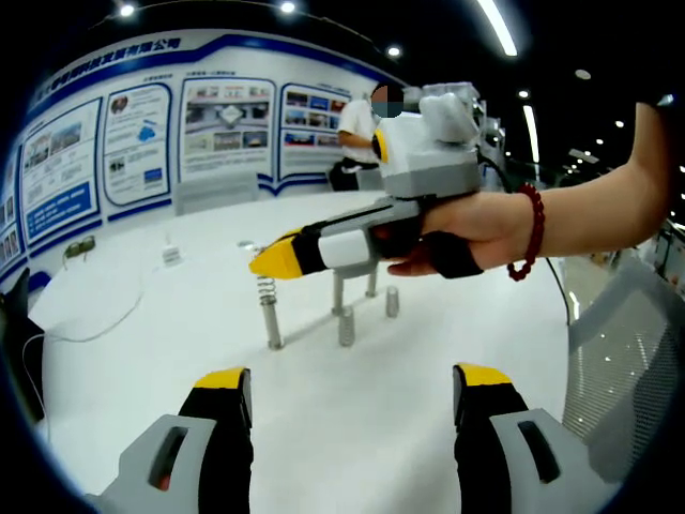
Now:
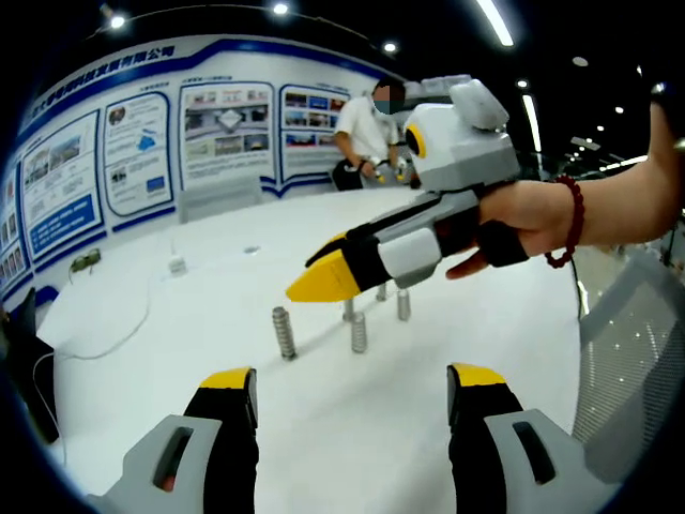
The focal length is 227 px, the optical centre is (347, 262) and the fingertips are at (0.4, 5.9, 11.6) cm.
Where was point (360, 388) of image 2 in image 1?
[347, 381]
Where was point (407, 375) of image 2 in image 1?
[393, 370]
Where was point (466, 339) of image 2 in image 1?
[454, 339]
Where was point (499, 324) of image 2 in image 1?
[488, 326]
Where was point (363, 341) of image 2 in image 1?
[351, 334]
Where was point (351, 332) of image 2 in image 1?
[339, 326]
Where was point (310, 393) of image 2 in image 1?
[297, 383]
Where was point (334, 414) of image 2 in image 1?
[323, 407]
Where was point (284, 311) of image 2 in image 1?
[271, 300]
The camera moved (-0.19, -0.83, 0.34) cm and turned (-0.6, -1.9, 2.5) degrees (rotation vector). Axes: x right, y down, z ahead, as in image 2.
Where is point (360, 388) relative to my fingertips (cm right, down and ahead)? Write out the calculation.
Same point in image 1: (347, 381)
Lens distortion: too large to triangulate
Depth ≈ 17.6 cm
Right of the camera ≈ 1.1 cm
Down from the camera ≈ 10.9 cm
Offset = (right, down, depth) - fingertips = (1.1, 10.9, 17.6) - (0.4, 5.9, 11.6) = (0.7, 5.0, 6.0) cm
Would closing now pinch that exact spot? no
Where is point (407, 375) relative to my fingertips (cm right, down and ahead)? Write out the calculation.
Same point in image 1: (393, 370)
Lens distortion: too large to triangulate
Depth ≈ 18.5 cm
Right of the camera ≈ 5.5 cm
Down from the camera ≈ 10.3 cm
Offset = (right, down, depth) - fingertips = (5.5, 10.3, 18.5) - (0.4, 5.9, 11.6) = (5.1, 4.4, 6.9) cm
Would closing now pinch that exact spot? no
